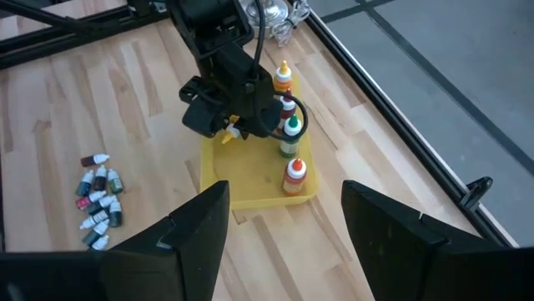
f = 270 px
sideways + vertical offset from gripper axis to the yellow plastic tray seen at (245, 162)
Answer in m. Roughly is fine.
0.05 to the left / 0.15 down
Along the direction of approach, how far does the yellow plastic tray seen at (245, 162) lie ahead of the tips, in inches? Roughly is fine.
15
